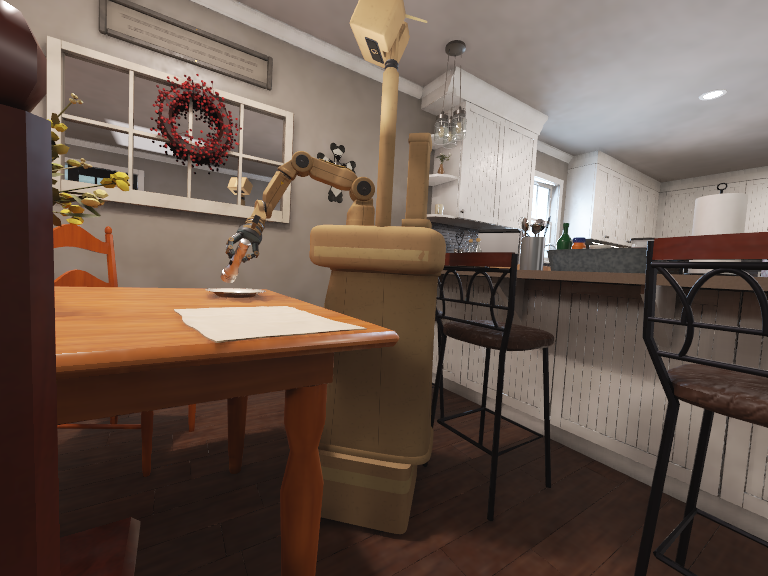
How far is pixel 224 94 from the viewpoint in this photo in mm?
1927

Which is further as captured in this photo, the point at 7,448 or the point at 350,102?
the point at 350,102

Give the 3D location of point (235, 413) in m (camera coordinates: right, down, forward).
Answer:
(-0.603, 0.510, 1.314)

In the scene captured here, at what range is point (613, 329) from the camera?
5.009 feet

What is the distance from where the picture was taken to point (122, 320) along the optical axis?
0.582 m

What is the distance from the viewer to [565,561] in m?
1.011

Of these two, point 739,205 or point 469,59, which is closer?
point 739,205

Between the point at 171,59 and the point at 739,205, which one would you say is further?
the point at 171,59

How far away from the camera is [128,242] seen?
5.808ft

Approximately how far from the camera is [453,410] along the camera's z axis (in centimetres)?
209.1

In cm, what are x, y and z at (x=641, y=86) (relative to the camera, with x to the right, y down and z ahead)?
(201.1, -157.4, 252.6)

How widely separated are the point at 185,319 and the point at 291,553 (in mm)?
504

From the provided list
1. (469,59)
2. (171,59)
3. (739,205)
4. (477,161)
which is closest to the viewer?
(739,205)

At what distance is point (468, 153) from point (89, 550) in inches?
112.90

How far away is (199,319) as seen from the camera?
0.623 m

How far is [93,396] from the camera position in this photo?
449mm

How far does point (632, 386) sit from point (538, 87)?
7.771 feet

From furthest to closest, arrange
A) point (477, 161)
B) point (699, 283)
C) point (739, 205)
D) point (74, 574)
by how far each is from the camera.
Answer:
1. point (477, 161)
2. point (739, 205)
3. point (699, 283)
4. point (74, 574)

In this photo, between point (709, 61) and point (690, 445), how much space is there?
8.401 feet

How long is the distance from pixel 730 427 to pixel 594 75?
2457mm

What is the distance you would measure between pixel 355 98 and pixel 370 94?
14.6 cm

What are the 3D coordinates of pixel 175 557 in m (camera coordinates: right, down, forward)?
(-0.614, 0.793, 0.952)

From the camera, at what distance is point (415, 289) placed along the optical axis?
1.080m
